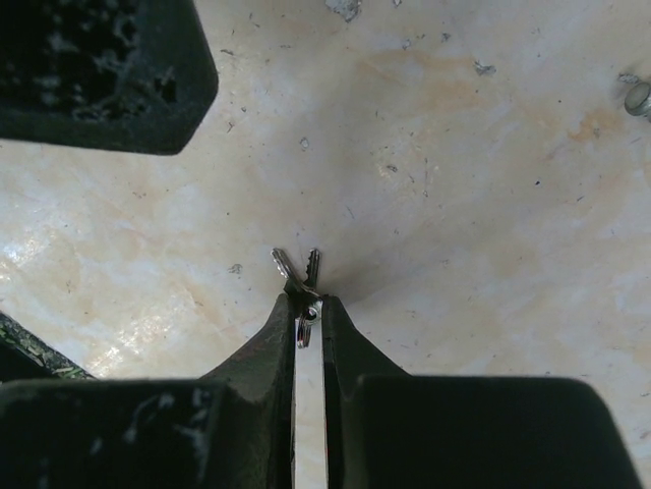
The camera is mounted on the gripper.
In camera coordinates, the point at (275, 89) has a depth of 11 cm.
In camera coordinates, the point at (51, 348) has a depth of 17 cm.
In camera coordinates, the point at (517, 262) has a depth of 14 cm.
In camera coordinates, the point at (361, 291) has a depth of 15 cm.
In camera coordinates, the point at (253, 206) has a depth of 13 cm.
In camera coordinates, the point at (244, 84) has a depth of 11 cm.
